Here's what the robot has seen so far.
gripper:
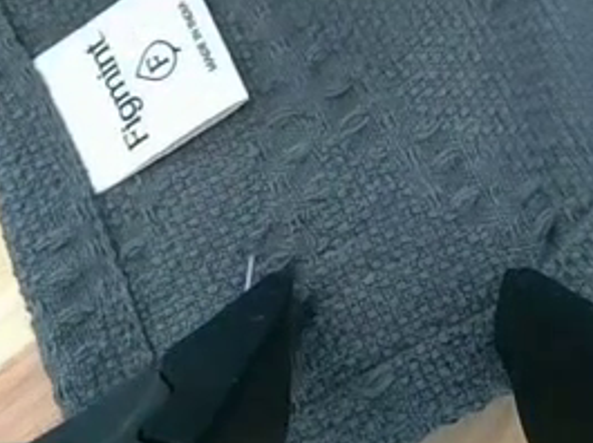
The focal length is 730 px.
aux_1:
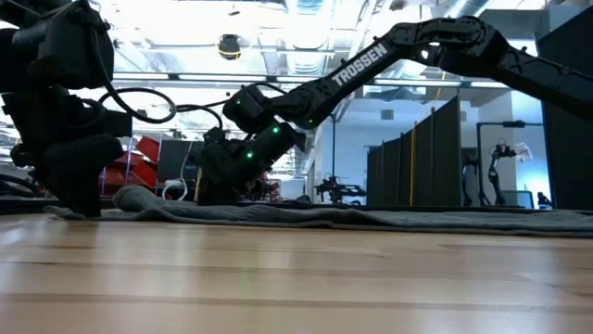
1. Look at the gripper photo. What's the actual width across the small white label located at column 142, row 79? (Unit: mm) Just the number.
29
